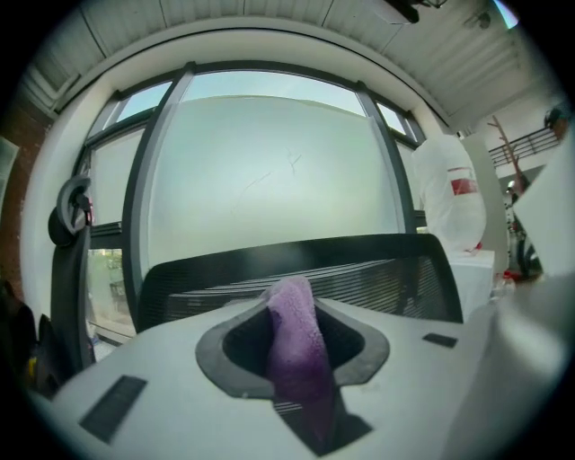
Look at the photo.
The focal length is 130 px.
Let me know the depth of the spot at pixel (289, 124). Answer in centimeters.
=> About 75.4 cm
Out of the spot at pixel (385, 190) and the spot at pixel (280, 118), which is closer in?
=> The spot at pixel (280, 118)
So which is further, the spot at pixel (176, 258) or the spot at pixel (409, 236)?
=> The spot at pixel (176, 258)
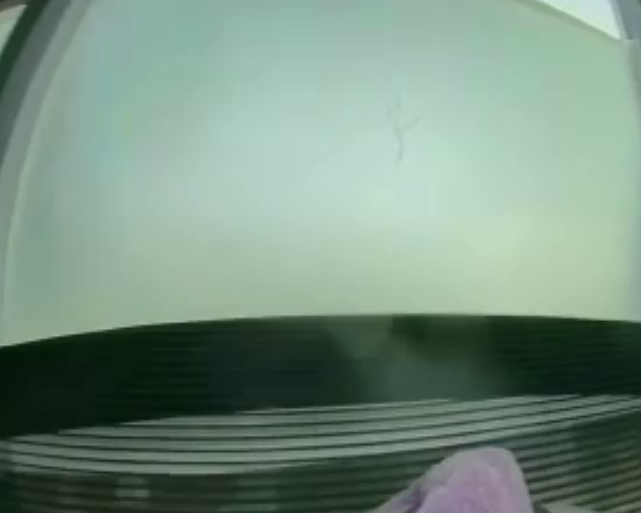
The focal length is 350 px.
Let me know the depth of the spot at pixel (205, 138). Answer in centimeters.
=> About 73.3 cm
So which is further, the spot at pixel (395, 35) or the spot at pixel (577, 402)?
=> The spot at pixel (395, 35)
